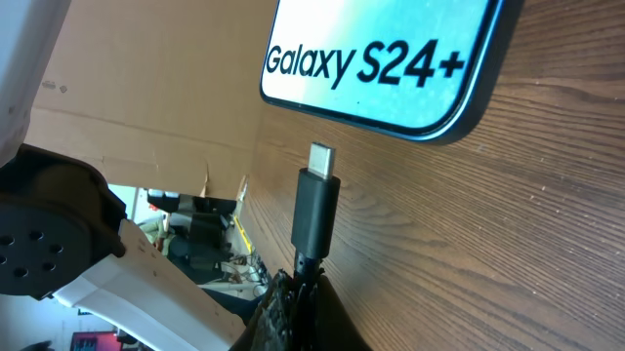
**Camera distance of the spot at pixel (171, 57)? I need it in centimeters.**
Roughly 70.6 centimeters.

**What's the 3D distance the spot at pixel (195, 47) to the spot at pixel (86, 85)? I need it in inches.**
Straight line: 9.4 inches.

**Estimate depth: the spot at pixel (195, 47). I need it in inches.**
28.5 inches.

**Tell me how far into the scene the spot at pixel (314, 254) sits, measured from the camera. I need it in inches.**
I'd say 3.2 inches.

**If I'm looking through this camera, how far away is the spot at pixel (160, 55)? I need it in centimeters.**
About 69.5 centimeters from the camera.

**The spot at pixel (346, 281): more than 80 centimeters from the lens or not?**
no

